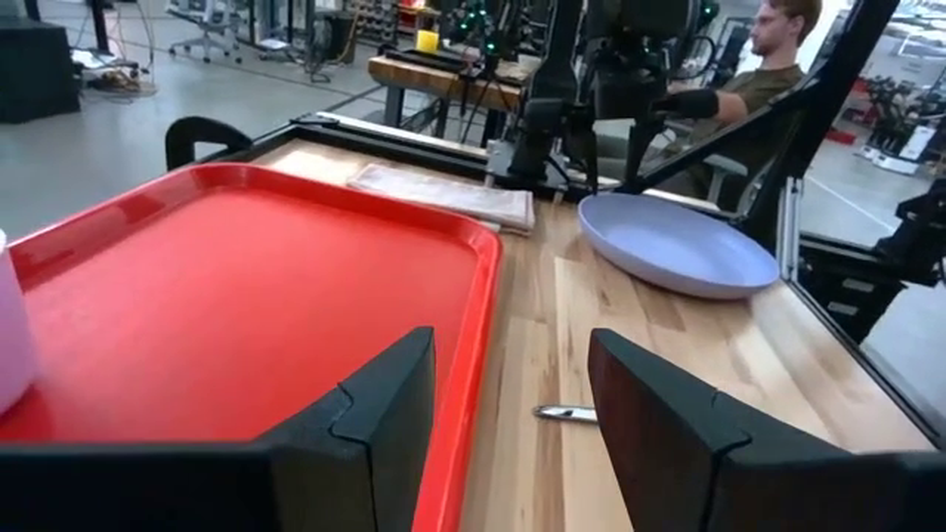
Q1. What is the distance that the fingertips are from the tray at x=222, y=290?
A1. 34.9 cm in a straight line.

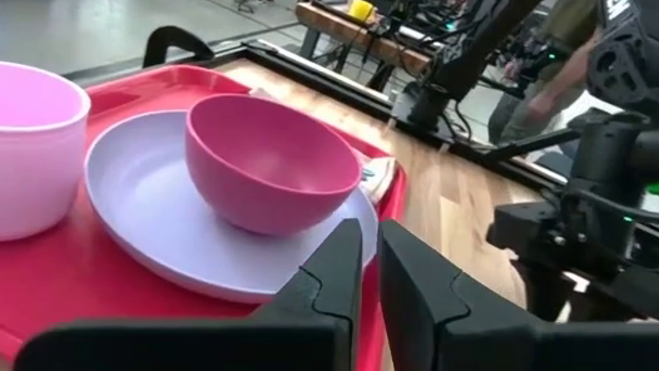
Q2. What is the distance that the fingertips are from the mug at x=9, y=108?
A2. 29.4 cm in a straight line.

